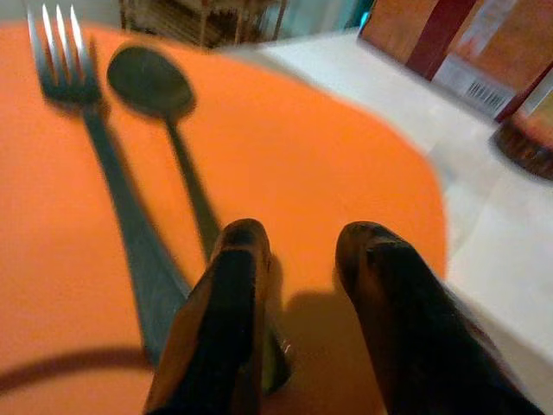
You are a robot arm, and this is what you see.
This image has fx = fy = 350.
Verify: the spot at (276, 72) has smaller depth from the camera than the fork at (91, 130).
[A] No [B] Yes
A
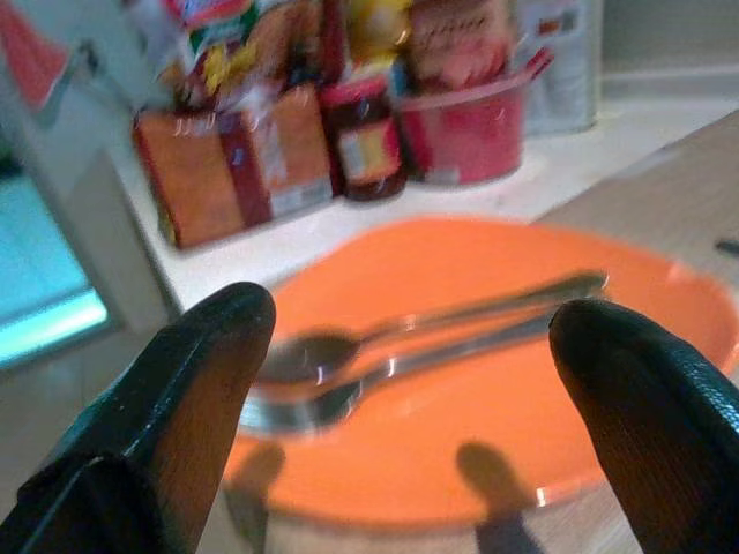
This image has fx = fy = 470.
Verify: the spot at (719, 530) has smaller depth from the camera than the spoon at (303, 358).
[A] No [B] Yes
B
